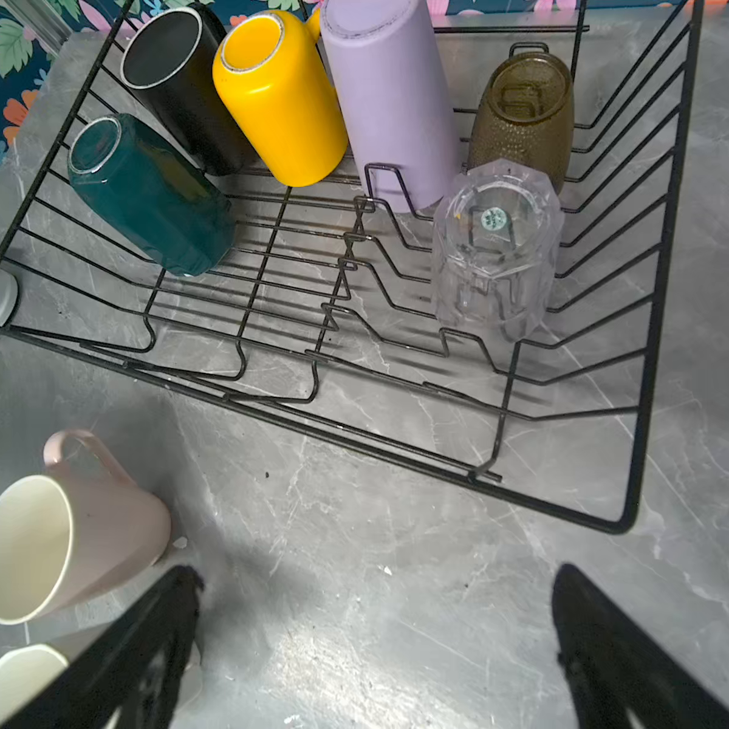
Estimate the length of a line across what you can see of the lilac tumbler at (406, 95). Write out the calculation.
Real size ≈ 6.8 cm
Endpoints: (343, 113), (446, 85)
Size in the image = √((446 - 343)² + (113 - 85)²) = 107 px
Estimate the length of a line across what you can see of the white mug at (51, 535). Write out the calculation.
Real size ≈ 9.2 cm
Endpoints: (5, 490), (107, 590)
Size in the image = √((107 - 5)² + (590 - 490)²) = 143 px
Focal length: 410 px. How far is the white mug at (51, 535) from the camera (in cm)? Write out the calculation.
Depth = focal length · real size / size in the image = 410 · 9.2 / 143 = 26.4 cm
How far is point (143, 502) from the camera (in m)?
0.317
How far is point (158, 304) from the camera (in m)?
0.416
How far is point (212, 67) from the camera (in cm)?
32.7
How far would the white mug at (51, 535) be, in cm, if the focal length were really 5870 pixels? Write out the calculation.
Depth = focal length · real size / size in the image = 5870 · 9.2 / 143 = 377.7 cm
